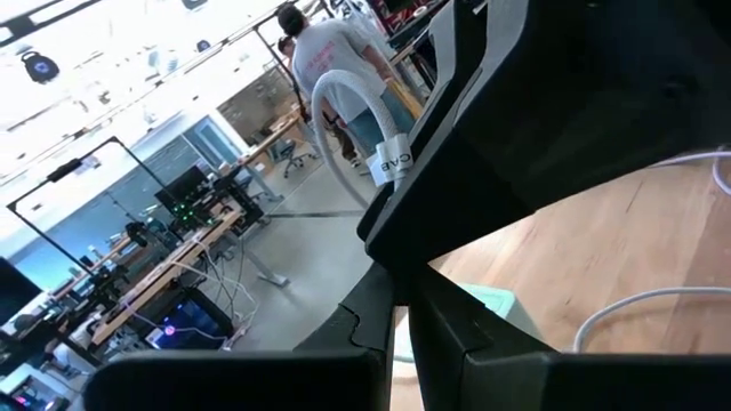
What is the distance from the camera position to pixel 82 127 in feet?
12.222

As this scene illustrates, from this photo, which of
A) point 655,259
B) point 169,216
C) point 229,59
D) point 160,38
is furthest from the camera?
point 229,59

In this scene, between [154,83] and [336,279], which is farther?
[154,83]

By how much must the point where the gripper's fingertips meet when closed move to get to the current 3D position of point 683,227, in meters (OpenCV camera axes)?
(0.257, -0.003, 0.200)

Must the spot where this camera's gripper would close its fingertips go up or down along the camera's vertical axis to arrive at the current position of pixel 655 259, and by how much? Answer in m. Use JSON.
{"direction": "down", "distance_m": 0.023}

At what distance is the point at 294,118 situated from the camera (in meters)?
4.875

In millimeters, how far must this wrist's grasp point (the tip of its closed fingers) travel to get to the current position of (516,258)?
332

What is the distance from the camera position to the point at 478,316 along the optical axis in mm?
69

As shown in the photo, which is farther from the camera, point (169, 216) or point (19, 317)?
point (169, 216)

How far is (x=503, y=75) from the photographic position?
0.247 ft

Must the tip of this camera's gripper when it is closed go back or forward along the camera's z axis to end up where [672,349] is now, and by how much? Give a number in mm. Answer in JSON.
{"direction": "forward", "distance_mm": 136}

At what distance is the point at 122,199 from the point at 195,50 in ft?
6.278

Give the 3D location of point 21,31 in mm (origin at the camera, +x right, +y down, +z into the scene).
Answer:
(-1981, -1012, 2102)

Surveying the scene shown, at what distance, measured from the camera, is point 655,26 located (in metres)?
0.067

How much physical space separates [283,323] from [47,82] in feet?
11.039

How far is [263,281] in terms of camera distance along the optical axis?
136.40 inches

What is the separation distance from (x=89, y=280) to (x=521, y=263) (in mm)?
3636

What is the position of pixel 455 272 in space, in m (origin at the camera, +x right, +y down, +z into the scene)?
(0.105, 0.077, 0.447)

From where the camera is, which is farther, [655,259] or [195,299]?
[195,299]

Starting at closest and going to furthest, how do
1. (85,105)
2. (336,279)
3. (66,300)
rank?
1. (336,279)
2. (66,300)
3. (85,105)

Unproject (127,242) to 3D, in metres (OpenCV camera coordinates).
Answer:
(-2.318, 0.331, 3.541)

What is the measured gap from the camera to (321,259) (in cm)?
307.8

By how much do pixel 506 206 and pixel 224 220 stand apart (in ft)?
9.983

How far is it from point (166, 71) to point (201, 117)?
595mm

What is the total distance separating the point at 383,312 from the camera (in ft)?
0.229

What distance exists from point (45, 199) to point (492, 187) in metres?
4.281

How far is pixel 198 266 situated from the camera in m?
2.947
